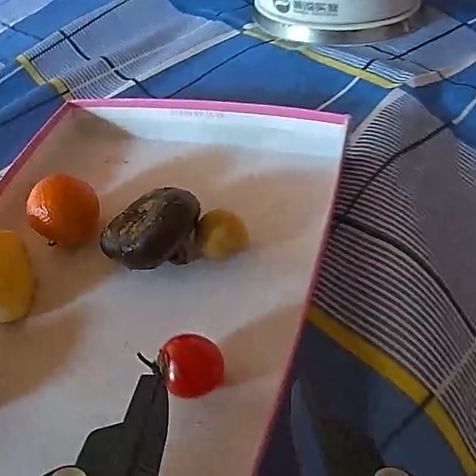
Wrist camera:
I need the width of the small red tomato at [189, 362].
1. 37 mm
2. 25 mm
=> 2
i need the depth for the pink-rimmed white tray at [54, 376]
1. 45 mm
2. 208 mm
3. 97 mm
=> 2
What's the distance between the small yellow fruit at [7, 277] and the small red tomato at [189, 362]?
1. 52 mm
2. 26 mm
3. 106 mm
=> 3
